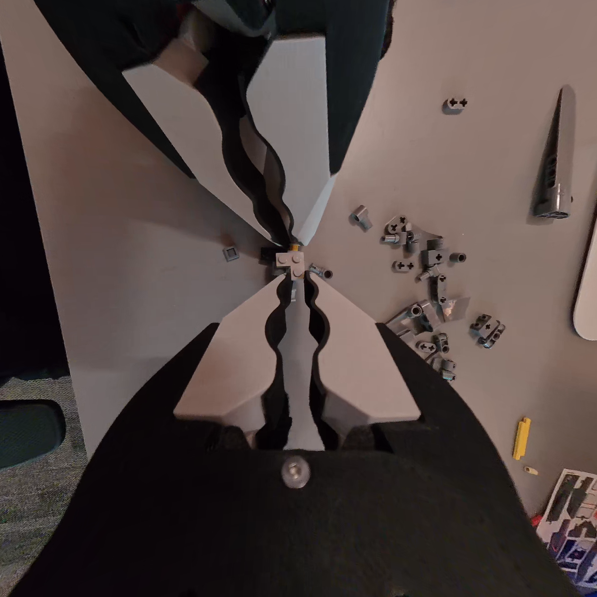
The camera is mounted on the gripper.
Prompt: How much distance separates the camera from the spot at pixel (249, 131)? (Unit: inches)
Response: about 5.8 in

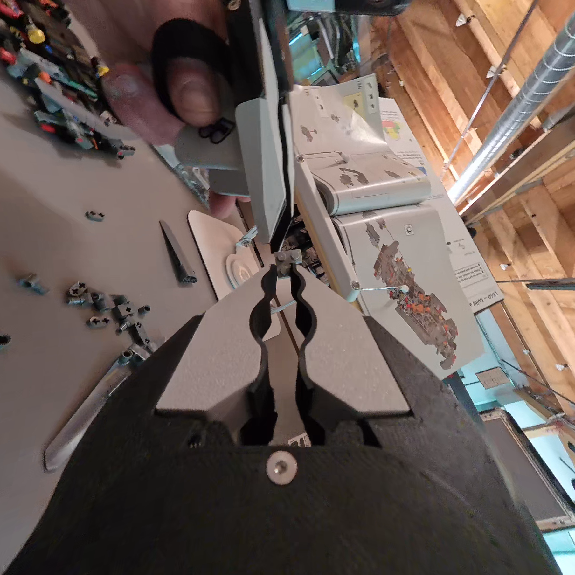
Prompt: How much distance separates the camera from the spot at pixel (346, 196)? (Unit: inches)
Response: about 13.2 in

